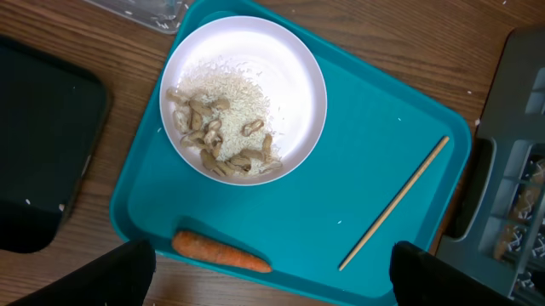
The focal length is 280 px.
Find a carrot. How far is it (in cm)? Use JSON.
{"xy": [193, 246], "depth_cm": 30.9}
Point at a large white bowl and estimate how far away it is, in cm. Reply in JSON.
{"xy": [247, 38], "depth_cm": 30.9}
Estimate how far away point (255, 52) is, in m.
0.316
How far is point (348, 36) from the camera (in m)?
0.346
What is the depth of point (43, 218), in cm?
29.3
